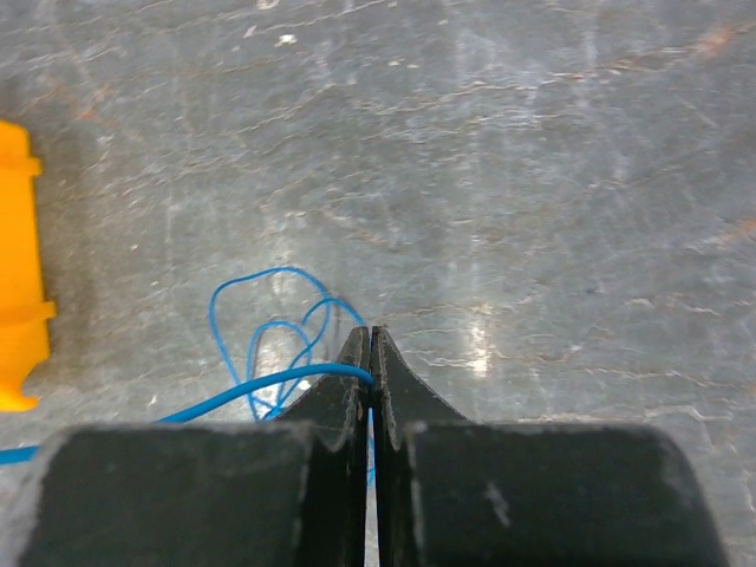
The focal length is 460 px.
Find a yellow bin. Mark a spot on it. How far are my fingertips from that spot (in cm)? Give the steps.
Where the fingertips would meet: at (368, 340), depth: about 14.9 cm
Yellow bin: at (25, 310), depth: about 26.5 cm
Ahead = object depth - fingertip depth = 26.5 - 14.9 = 11.6 cm
Right of the fingertips: about -20.1 cm
Down from the fingertips: about -0.3 cm
Straight-line distance = sqrt(ahead^2 + right^2 + down^2) = sqrt(11.6^2 + (-20.1)^2 + (-0.3)^2) = 23.2 cm
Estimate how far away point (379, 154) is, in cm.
26.3
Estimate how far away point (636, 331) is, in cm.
25.2
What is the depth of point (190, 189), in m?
0.278
